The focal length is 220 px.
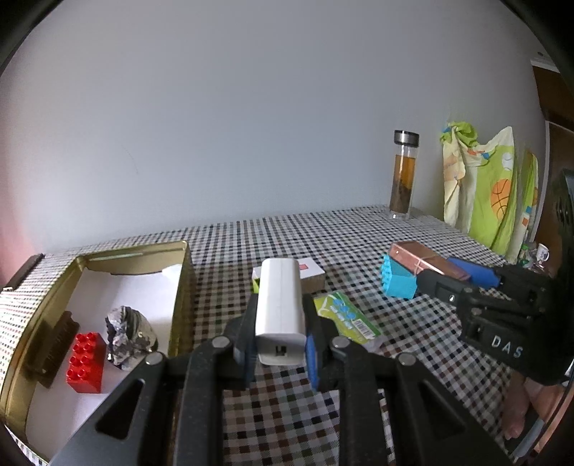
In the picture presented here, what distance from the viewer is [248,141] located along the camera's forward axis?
405mm

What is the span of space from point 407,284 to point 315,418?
18.2 centimetres

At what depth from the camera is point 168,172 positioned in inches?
15.21

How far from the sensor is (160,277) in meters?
0.265

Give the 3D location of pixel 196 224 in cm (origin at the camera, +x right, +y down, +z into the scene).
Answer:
(-18.3, -4.5, 45.2)

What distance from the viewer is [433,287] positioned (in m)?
0.129

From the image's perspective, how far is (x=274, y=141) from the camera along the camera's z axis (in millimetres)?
418

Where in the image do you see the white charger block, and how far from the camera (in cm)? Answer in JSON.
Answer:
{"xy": [280, 305], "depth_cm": 9.5}

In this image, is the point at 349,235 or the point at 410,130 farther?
the point at 410,130

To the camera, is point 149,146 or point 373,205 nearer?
point 149,146

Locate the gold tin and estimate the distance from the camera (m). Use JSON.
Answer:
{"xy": [181, 287], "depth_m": 0.189}

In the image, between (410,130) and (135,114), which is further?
(410,130)

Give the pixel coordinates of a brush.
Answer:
(50, 353)

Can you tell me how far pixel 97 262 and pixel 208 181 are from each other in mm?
268

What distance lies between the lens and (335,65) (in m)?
0.363

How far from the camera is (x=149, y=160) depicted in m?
0.363

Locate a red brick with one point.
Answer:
[85,362]

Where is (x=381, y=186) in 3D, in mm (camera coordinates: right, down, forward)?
(274, -159, 535)

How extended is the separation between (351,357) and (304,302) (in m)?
0.042

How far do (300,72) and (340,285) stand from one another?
0.427 m

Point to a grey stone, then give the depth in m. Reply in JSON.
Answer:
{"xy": [127, 335], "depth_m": 0.140}

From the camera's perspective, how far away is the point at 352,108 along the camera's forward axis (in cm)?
42.1
